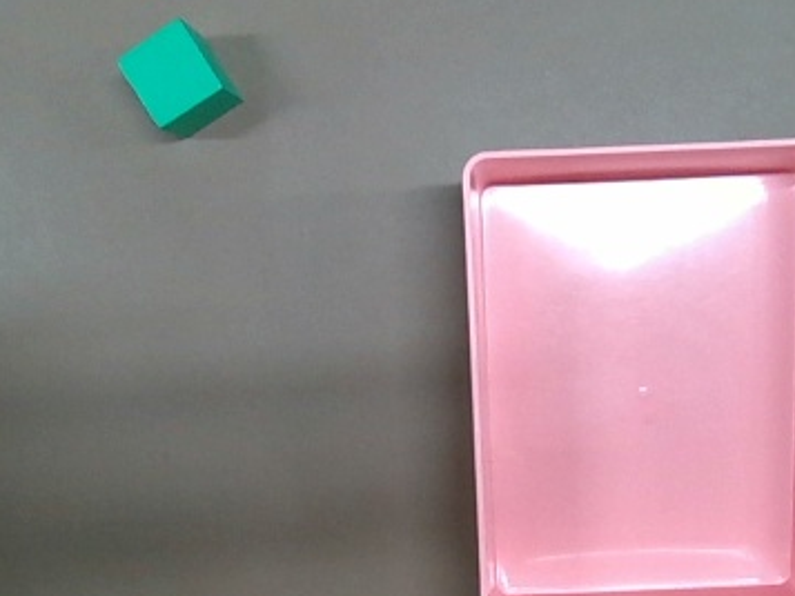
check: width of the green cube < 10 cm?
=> yes
